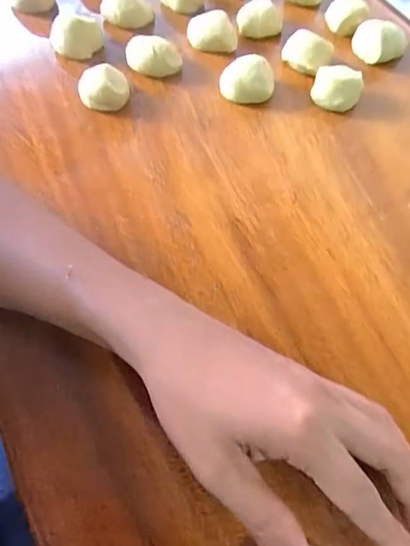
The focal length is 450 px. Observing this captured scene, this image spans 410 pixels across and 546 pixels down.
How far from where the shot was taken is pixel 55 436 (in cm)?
26.1

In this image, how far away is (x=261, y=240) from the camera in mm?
326

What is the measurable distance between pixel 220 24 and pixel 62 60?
14.9 cm

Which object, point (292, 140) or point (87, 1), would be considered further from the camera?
point (87, 1)

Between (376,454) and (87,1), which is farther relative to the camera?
(87,1)

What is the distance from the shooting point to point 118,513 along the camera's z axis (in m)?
0.241

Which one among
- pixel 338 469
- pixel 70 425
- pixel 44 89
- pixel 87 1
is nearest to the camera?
pixel 338 469

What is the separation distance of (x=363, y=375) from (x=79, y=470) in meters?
0.180

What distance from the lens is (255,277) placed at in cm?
31.5

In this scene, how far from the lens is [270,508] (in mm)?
197

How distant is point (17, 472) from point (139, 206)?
19.4 cm

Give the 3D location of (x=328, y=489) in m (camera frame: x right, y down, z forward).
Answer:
(0.056, 0.098, 0.200)

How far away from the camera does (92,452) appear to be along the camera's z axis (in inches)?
10.10

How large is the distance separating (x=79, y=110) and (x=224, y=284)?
20.8 cm

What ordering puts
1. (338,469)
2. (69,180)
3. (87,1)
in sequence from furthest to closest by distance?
(87,1) > (69,180) > (338,469)

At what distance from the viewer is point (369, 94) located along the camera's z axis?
1.370 ft

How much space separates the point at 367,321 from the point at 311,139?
174 mm

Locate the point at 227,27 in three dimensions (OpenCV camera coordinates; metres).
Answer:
(0.021, -0.228, 0.434)

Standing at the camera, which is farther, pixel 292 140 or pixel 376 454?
pixel 292 140

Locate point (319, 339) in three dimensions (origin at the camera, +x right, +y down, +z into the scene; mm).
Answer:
(76, 44, 296)

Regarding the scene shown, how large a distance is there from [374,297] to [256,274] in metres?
0.082

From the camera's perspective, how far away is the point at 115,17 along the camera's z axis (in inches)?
18.02

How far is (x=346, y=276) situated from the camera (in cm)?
31.7
